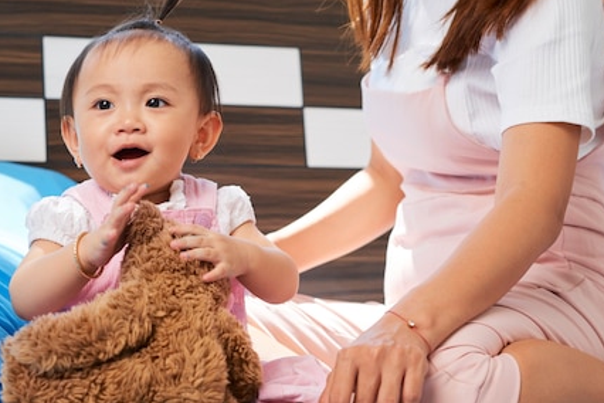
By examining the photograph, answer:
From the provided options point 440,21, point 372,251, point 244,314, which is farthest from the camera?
point 372,251

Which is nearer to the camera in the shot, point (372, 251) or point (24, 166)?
point (24, 166)

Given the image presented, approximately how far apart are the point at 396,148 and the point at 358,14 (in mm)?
271

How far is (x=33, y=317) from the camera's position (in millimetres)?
1170

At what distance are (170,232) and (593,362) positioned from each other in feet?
1.71

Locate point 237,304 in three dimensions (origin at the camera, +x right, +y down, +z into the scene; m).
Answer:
(-0.08, 0.12, 1.28)

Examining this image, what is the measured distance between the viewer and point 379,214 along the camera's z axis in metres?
1.82

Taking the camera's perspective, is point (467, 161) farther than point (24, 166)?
No

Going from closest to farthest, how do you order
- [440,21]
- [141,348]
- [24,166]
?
1. [141,348]
2. [440,21]
3. [24,166]

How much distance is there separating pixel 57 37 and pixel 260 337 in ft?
3.42

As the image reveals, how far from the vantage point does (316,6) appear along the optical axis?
2516 mm

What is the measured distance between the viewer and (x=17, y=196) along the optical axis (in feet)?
6.09

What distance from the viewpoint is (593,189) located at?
4.93 ft

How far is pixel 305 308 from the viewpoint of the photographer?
1.70 meters

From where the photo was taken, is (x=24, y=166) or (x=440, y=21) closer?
(x=440, y=21)

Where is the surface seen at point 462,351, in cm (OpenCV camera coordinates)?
(18, 16, 118)

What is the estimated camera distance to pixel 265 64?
244cm

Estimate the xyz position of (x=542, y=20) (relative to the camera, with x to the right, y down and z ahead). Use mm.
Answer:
(297, -224, 1339)

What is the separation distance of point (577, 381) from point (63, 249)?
0.59 meters

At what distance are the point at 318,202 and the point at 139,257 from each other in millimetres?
1321

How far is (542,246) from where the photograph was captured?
4.05 feet

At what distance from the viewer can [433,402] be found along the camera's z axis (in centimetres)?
116

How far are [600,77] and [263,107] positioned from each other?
3.67ft
